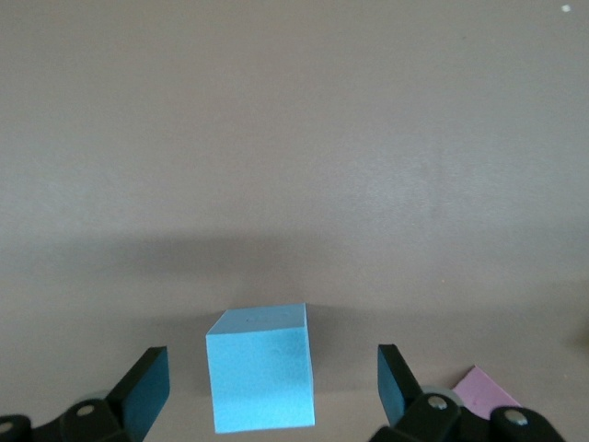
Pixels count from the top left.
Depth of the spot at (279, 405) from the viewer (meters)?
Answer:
0.205 m
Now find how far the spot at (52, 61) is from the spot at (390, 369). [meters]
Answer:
0.312 m
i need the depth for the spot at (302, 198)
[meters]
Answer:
0.264 m
